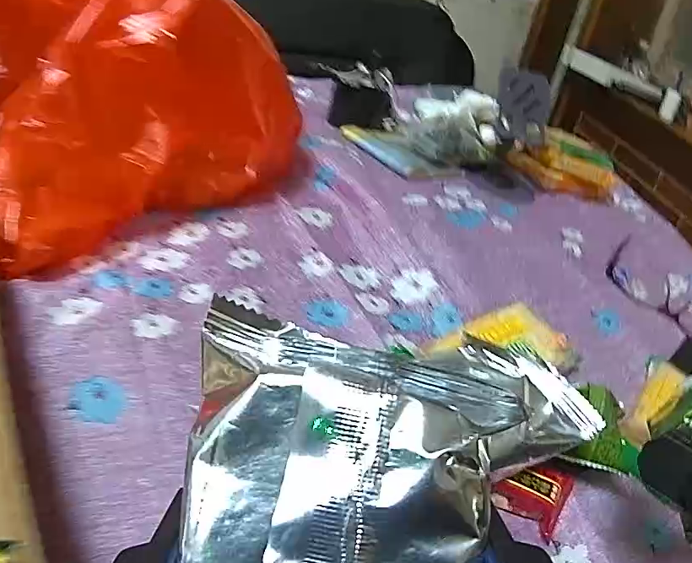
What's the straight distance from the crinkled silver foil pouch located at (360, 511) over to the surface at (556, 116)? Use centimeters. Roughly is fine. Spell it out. one hundred seventy-three centimetres
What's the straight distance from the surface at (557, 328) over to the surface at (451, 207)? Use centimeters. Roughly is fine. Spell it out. fifteen centimetres
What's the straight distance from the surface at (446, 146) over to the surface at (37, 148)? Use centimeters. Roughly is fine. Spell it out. thirty-seven centimetres
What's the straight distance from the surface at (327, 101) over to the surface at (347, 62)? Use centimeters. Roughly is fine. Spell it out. ninety-nine centimetres
